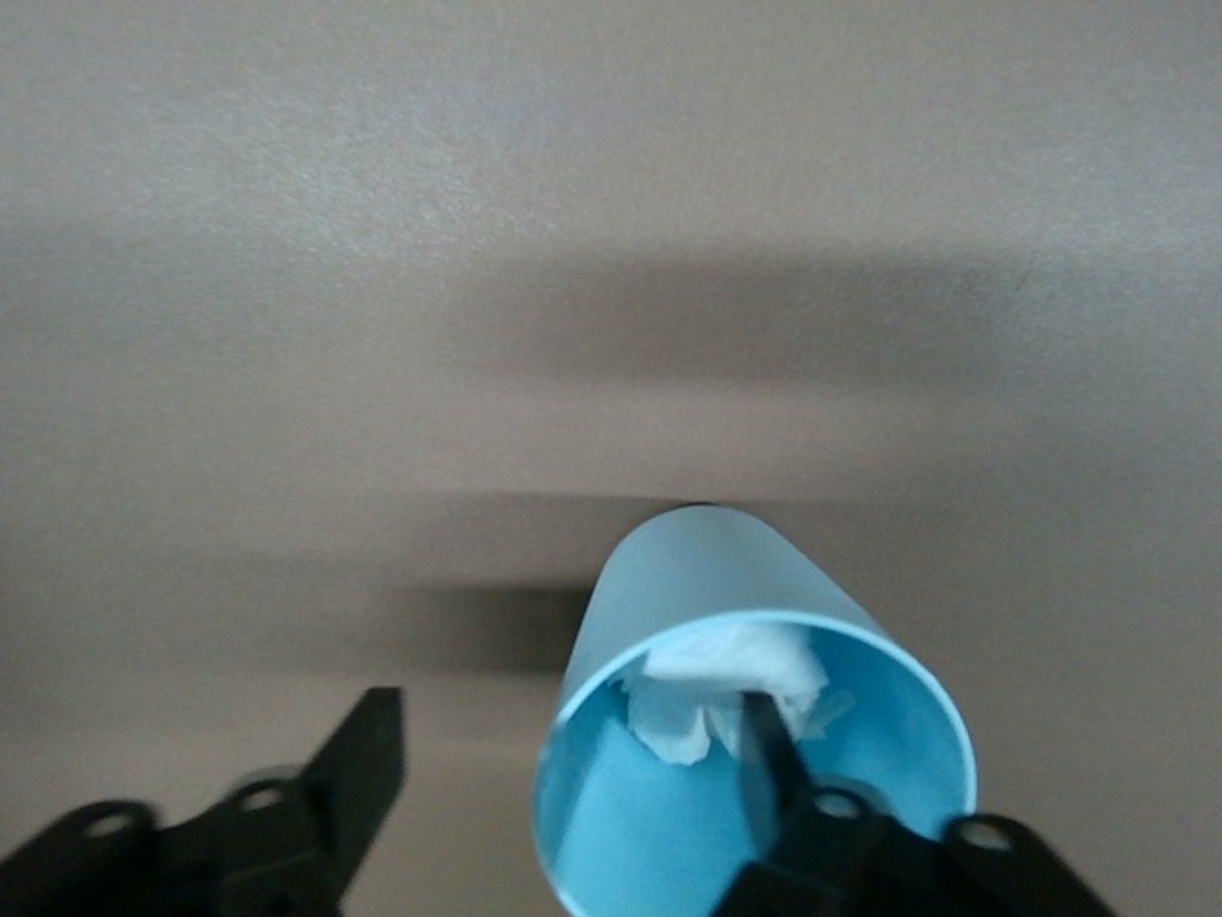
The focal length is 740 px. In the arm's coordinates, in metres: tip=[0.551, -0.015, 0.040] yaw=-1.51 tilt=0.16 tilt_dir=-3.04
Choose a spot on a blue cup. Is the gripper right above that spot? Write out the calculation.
Blue cup: at (642, 835)
Going straight down, the gripper lands at: (570, 746)
Error right in the picture ≈ 0.015 m
Error up in the picture ≈ -0.013 m
Picture right, in the arm's axes = (cos(yaw), sin(yaw)) = (cos(-1.51), sin(-1.51)) = (0.061, -0.998)
Picture up, in the arm's axes = (-sin(yaw), cos(yaw)) = (0.998, 0.061)
Move = error right · picture right + error up · picture up = 0.015 · (0.061, -0.998) + (-0.013) · (0.998, 0.061) = (-0.012, -0.016) m
Goal = tip + move = (0.551, -0.015) + (-0.012, -0.016) = (0.539, -0.031) m
Length of the move = √((-0.012)² + (-0.016)²) = 0.02000 m
Lined up (within 0.02 m)? 0.02000 ≥ 0.02, so no
